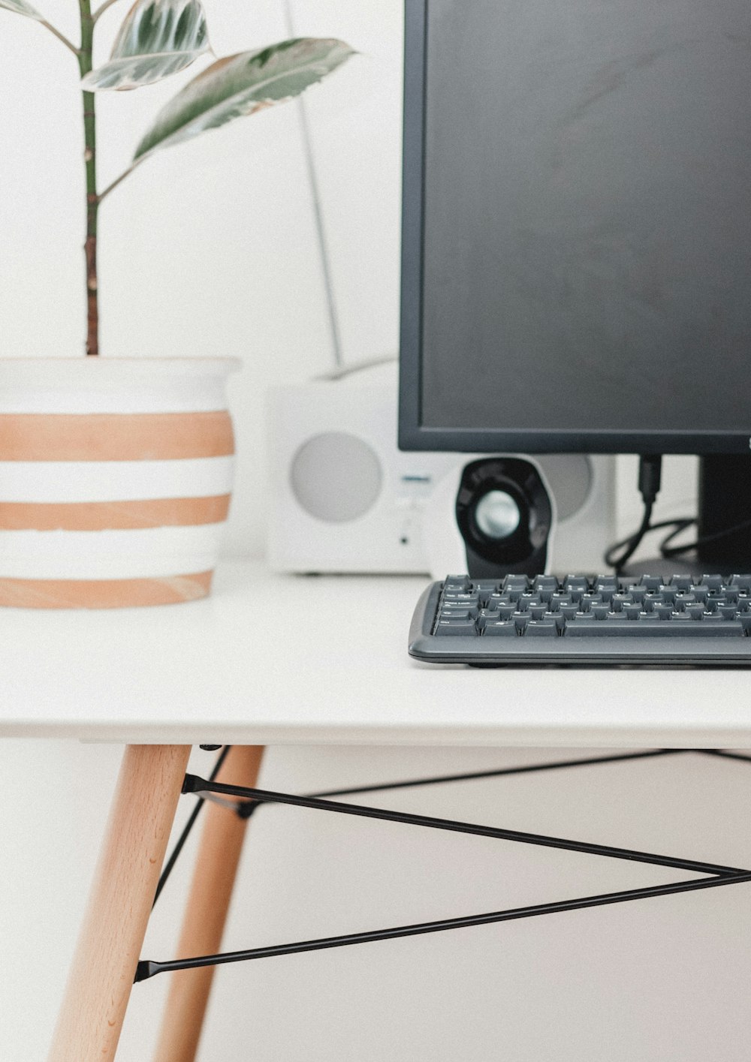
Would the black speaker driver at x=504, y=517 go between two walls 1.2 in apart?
No
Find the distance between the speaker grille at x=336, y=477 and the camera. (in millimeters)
About 1143 mm
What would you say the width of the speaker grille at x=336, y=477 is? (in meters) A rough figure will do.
About 0.07 m
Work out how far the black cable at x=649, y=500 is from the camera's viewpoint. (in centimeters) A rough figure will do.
About 108 cm
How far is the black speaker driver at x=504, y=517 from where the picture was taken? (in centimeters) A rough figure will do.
About 106 cm
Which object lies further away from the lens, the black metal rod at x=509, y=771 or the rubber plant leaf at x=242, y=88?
The black metal rod
